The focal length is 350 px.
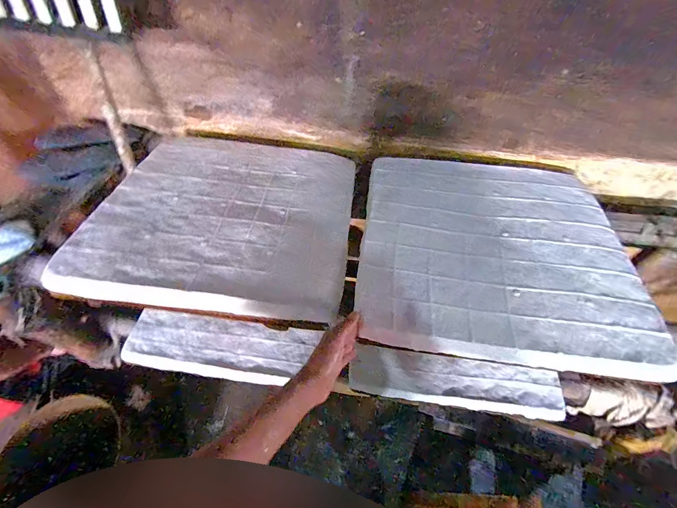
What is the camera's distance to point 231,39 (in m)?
0.801

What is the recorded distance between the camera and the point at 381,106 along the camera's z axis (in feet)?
2.808

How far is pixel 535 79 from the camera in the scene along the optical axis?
2.522 feet

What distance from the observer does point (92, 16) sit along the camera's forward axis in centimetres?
64.5

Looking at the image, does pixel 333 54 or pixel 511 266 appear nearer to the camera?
pixel 511 266

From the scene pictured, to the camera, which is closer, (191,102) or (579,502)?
(191,102)

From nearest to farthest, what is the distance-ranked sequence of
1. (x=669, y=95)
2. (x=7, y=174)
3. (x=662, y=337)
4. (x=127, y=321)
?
(x=662, y=337) < (x=669, y=95) < (x=127, y=321) < (x=7, y=174)

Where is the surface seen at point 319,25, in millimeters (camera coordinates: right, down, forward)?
(-41, -485, 743)

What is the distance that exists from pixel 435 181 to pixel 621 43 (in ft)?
1.390

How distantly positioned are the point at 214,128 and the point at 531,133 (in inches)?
32.68

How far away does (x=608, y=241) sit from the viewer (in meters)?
0.718

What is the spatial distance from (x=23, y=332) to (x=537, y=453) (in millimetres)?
1447

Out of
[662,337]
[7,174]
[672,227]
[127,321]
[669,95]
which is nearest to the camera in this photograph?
[662,337]

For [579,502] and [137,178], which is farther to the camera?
[579,502]

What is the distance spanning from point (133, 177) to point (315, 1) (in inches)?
21.45

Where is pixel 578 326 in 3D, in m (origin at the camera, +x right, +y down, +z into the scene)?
(0.394, 0.120, 0.570)

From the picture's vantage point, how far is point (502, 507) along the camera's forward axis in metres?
0.837

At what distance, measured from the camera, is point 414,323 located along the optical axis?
1.876 ft

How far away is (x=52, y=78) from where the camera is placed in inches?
36.75

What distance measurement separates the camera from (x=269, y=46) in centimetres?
79.4

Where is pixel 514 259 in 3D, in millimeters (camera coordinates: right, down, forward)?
(340, 11, 673)

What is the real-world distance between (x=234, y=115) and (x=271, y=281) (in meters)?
0.553

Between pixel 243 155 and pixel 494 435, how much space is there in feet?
3.893
